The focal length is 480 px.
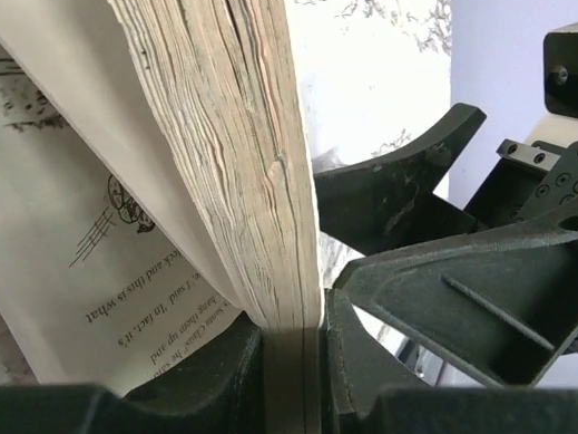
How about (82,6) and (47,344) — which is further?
(47,344)

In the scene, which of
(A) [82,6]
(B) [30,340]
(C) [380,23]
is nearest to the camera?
(A) [82,6]

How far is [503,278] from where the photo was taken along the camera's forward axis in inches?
6.26

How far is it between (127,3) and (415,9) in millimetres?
393

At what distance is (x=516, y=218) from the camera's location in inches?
7.84

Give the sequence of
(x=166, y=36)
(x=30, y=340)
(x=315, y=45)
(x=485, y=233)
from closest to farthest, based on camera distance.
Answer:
(x=166, y=36) → (x=30, y=340) → (x=485, y=233) → (x=315, y=45)

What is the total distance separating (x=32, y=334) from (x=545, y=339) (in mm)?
162

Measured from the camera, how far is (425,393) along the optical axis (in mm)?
33

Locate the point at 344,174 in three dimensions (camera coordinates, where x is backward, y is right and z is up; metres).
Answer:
(-0.242, 0.028, 0.021)

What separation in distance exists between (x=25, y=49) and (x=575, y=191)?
7.46 inches

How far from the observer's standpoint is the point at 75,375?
144mm

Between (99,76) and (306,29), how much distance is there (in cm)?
18.2

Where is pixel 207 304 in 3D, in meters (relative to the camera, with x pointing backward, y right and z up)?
(-0.167, -0.028, -0.030)

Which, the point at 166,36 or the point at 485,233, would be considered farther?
the point at 485,233

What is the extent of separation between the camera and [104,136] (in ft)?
0.364

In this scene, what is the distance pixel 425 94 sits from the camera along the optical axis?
48.0 cm

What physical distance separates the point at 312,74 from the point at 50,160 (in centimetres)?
17.5

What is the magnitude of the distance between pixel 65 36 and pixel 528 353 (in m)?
0.169

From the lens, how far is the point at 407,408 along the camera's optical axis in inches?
1.28

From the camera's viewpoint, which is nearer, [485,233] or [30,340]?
[30,340]

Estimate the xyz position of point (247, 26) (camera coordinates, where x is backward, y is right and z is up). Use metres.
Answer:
(-0.091, -0.007, 0.035)

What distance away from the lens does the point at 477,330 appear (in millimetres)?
162

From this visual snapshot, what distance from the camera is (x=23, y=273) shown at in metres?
0.134
